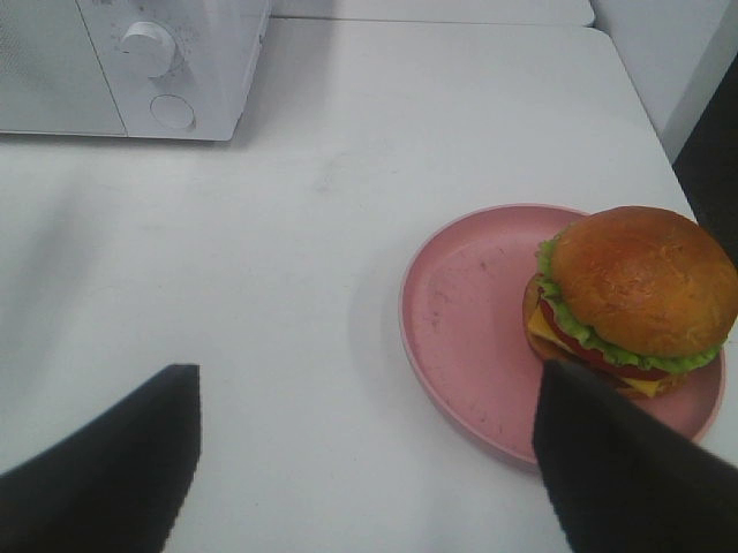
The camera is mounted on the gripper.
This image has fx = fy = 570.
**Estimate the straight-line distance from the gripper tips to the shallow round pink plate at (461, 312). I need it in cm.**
29.4 cm.

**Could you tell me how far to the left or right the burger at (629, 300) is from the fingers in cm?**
Right 14.1 cm.

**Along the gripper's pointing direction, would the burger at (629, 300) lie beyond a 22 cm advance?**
No.

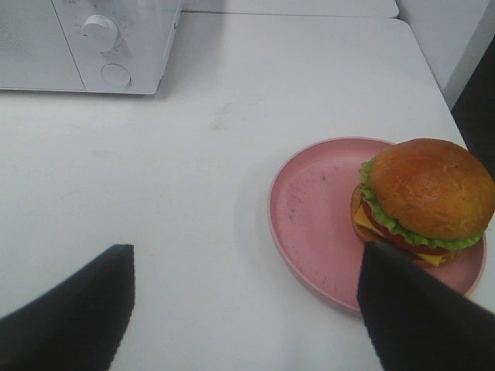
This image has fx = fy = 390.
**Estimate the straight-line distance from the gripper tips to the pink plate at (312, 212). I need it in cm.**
29.3 cm.

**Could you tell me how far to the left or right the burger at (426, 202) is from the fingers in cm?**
Right 14.4 cm.

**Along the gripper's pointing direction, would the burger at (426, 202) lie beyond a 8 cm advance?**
Yes.

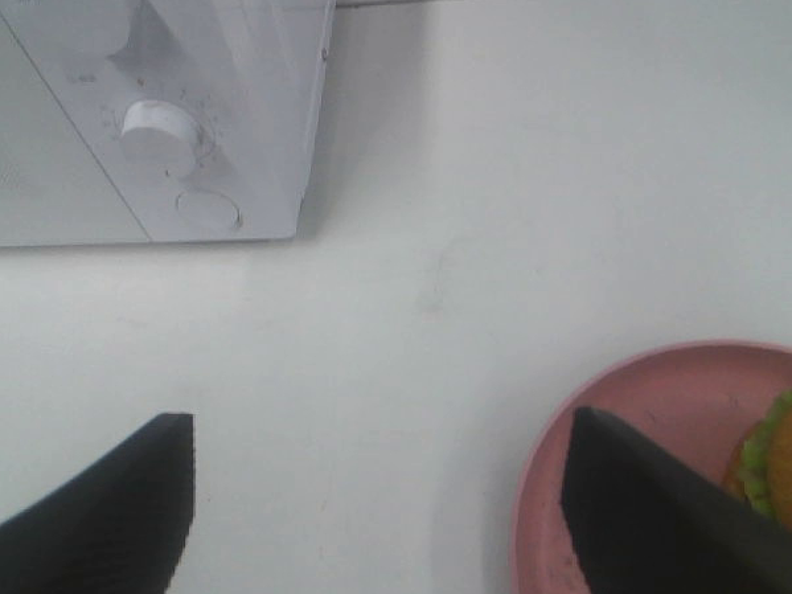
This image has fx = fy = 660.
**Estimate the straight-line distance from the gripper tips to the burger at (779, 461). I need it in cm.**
19.7 cm.

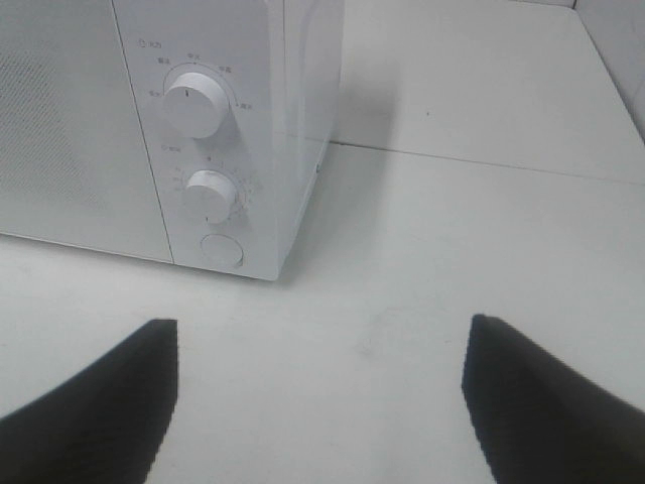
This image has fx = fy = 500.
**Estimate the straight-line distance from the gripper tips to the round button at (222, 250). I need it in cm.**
30.1 cm.

